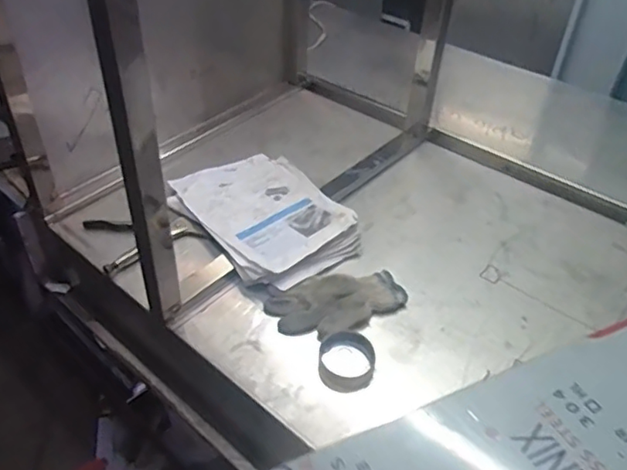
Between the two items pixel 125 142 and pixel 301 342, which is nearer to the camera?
pixel 125 142

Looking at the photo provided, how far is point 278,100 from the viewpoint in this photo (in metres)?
1.398

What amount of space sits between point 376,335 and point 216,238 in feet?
1.039

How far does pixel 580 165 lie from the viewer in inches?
66.76

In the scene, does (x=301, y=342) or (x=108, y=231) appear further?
(x=108, y=231)

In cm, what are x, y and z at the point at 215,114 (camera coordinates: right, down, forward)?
(-22.7, -27.3, 131.4)

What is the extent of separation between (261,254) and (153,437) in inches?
36.95

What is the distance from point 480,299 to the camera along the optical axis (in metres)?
0.972

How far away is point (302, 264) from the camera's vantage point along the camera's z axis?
958 mm

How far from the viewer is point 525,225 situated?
1111mm

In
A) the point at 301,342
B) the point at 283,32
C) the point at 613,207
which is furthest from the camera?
the point at 283,32

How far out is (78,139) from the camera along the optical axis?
1.082 metres

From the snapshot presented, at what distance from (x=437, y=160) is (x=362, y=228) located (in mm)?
275

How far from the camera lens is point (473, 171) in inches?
48.28

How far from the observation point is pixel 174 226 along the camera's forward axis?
3.410ft

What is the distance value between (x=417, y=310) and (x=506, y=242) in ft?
0.815

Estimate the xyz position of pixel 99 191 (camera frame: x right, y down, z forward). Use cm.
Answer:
(-42.0, -8.6, 111.4)

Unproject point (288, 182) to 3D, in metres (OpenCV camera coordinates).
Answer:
(-0.051, -0.103, 1.128)

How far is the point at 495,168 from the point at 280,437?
2.274 feet

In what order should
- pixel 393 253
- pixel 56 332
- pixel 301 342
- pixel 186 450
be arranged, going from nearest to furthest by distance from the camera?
pixel 301 342
pixel 393 253
pixel 186 450
pixel 56 332

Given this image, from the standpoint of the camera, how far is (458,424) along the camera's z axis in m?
0.766

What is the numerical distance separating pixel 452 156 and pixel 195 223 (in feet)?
1.834

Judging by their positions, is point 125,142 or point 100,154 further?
point 100,154
